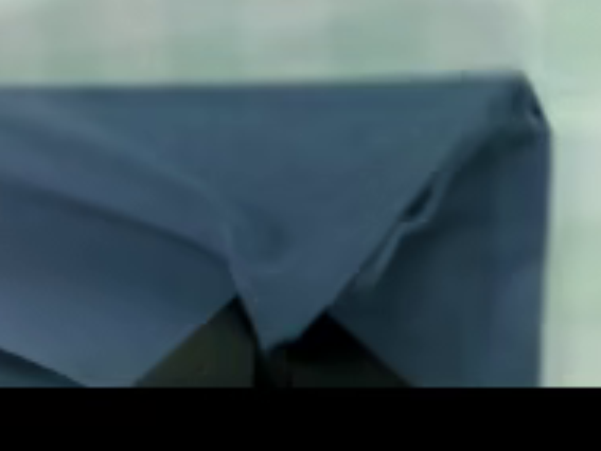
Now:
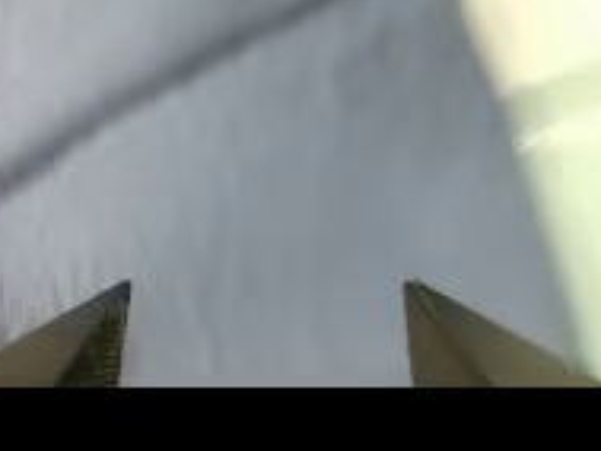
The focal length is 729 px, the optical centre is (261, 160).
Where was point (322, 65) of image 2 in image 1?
out of view
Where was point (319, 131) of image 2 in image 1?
out of view
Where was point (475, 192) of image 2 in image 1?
out of view
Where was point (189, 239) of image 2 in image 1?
out of view
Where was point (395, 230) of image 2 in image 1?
out of view
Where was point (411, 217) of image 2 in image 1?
out of view
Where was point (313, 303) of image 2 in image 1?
out of view
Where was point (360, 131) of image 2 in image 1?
out of view
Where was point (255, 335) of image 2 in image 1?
out of view
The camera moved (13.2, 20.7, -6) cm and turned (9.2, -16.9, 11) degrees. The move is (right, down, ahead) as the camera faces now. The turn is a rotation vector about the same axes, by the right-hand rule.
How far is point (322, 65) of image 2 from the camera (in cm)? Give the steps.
Same point in image 1: out of view, so can't triangulate
Depth: about 31.9 cm
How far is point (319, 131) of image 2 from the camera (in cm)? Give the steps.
Same point in image 1: out of view, so can't triangulate
Depth: about 32.7 cm
